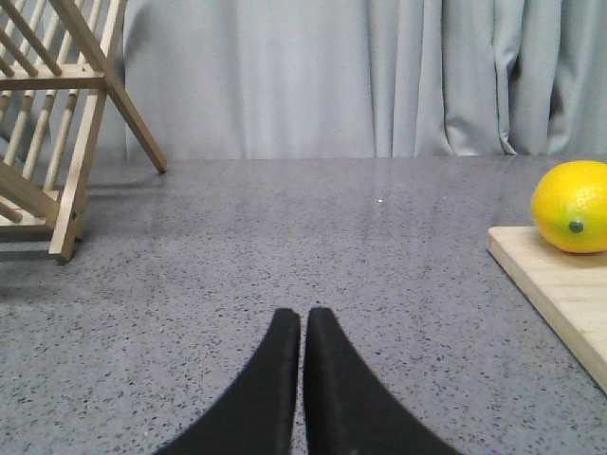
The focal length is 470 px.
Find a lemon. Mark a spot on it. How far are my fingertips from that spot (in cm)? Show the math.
Where the fingertips would meet: pixel (302, 341), depth: about 11.6 cm
Lemon: pixel (570, 196), depth: about 31.6 cm
Ahead = object depth - fingertip depth = 31.6 - 11.6 = 20.0 cm
Right of the fingertips: about 17.9 cm
Down from the fingertips: about -4.1 cm
Total distance = sqrt(ahead^2 + right^2 + down^2) = sqrt(20.0^2 + 17.9^2 + (-4.1)^2) = 27.2 cm
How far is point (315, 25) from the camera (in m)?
0.649
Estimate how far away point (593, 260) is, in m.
0.331
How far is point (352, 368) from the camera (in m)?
0.085
